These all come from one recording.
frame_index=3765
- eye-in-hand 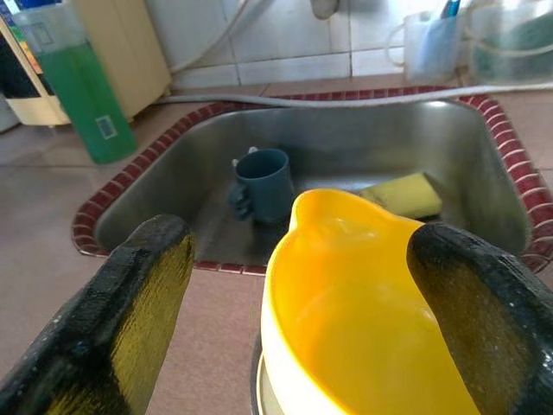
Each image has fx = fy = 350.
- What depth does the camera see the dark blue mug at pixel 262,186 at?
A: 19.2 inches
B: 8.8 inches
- A
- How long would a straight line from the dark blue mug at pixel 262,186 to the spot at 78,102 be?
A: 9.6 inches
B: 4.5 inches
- A
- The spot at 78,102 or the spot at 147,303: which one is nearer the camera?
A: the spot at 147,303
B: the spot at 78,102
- A
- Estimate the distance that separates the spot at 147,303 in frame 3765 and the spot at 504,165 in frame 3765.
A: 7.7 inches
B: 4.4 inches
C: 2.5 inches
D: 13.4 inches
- D
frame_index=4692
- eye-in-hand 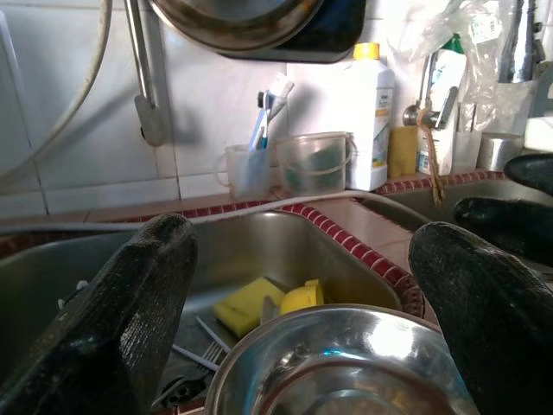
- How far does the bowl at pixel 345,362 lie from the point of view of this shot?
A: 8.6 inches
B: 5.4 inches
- A
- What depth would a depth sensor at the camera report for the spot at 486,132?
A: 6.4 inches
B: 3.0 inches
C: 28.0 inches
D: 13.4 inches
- C
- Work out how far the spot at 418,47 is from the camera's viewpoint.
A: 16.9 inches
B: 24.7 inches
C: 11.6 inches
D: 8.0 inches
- B
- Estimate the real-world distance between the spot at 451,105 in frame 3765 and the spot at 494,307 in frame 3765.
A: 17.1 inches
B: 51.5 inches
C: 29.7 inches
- A
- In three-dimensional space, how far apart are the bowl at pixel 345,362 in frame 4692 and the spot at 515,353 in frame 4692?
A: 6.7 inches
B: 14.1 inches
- A
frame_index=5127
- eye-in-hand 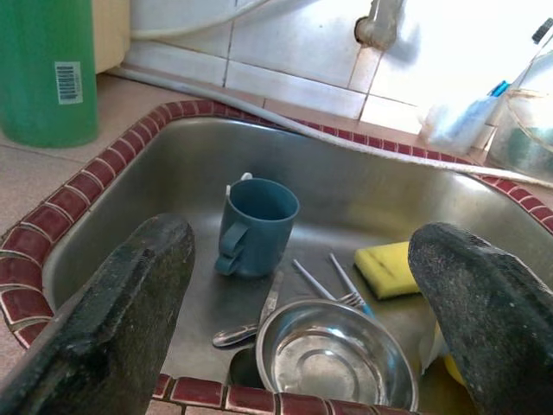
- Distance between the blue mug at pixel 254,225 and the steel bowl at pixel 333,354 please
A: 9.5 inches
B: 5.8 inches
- B
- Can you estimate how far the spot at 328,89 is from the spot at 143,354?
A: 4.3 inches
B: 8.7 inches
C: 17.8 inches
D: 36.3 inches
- C
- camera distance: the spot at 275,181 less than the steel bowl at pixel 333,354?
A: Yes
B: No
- B
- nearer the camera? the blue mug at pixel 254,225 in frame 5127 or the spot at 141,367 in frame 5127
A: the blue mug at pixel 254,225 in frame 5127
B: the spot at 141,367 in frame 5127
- B
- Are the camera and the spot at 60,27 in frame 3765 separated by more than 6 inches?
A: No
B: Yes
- B
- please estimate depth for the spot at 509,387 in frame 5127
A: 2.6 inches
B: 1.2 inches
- A
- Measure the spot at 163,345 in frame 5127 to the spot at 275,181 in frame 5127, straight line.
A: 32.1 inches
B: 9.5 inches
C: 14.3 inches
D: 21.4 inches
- C
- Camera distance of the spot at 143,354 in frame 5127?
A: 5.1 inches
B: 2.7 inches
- B
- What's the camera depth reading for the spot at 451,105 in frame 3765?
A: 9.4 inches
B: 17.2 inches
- B
